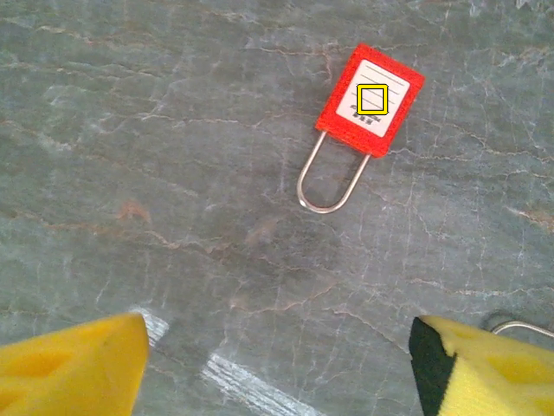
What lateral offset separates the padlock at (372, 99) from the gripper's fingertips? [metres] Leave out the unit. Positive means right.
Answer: 0.047
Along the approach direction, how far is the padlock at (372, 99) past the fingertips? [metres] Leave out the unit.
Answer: 0.108
